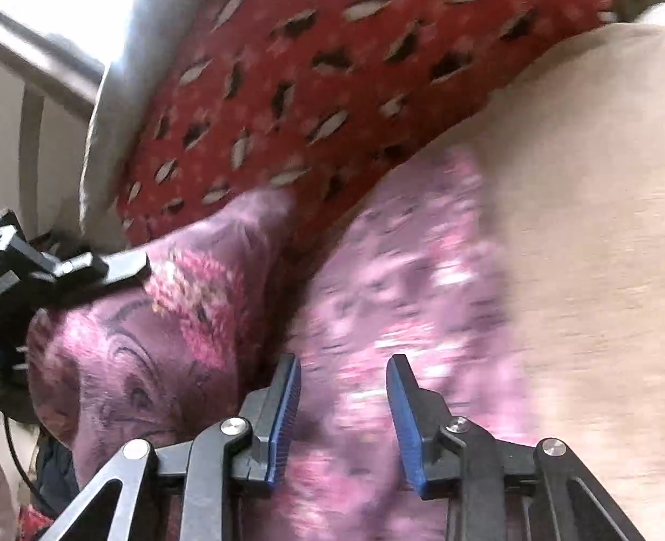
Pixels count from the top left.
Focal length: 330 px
viewer distance to the point at (224, 431)	74 millimeters
closest to lens, the point at (593, 339) or the point at (248, 163)	the point at (593, 339)
depth reading for the point at (363, 47)	256 millimeters
the point at (310, 174)–the point at (224, 431) distance	330 millimeters
the point at (310, 174) distance from viewpoint	368 millimeters
